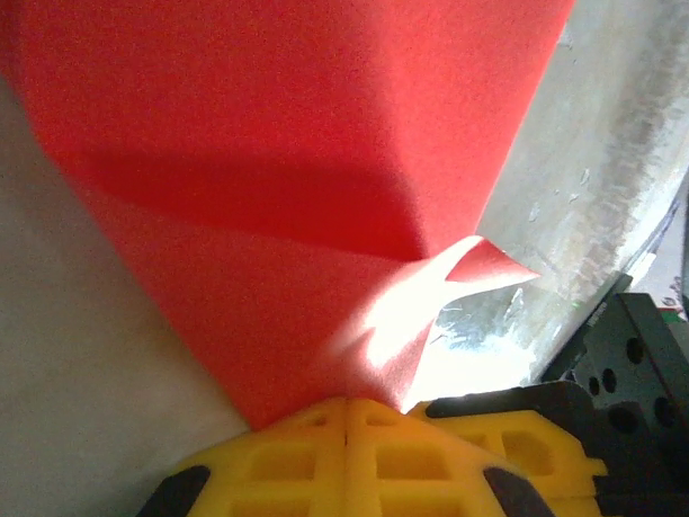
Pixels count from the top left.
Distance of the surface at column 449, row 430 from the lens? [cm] 10.7
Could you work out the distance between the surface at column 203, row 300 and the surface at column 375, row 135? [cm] 3.4
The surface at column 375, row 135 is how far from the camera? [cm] 6.6
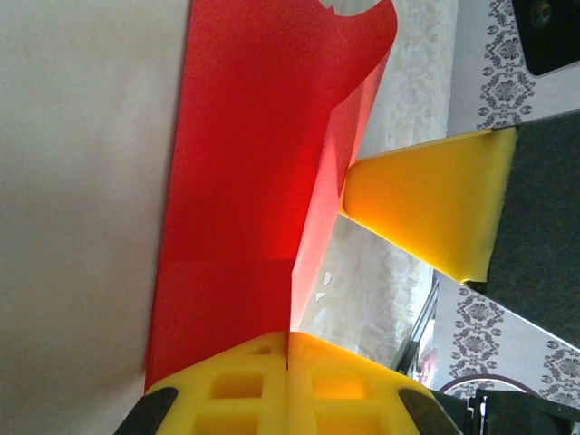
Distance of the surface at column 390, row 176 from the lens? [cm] 9.0
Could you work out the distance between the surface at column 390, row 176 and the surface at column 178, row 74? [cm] 5.6
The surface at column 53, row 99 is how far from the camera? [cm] 6.0
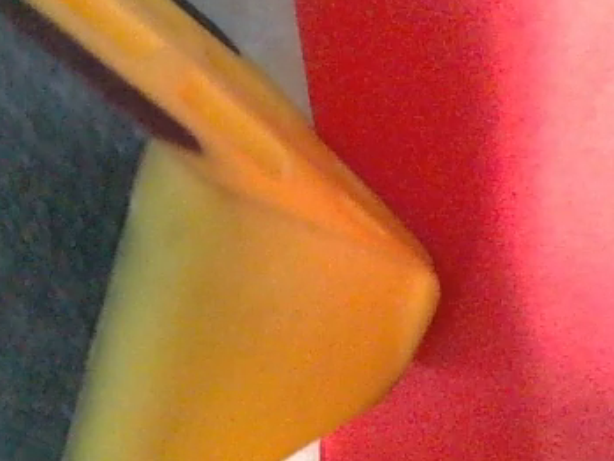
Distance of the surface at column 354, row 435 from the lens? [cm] 8.3
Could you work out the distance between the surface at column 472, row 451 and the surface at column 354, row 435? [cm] 1.6
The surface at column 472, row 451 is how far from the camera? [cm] 7.3
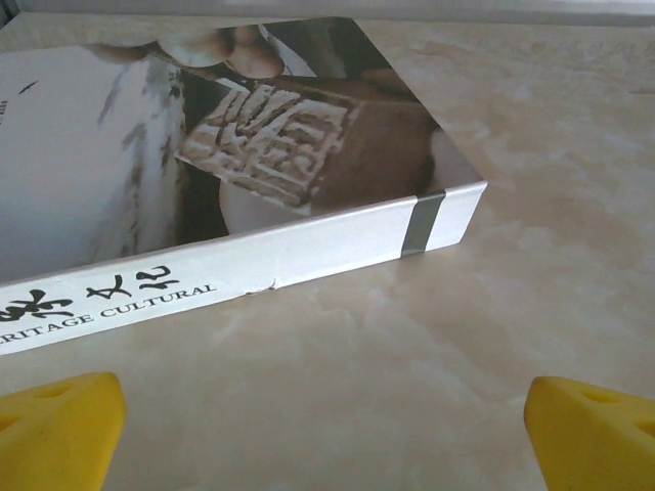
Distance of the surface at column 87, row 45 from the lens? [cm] 23.3
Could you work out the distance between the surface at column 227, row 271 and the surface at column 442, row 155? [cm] 10.5
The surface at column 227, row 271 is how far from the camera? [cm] 15.7
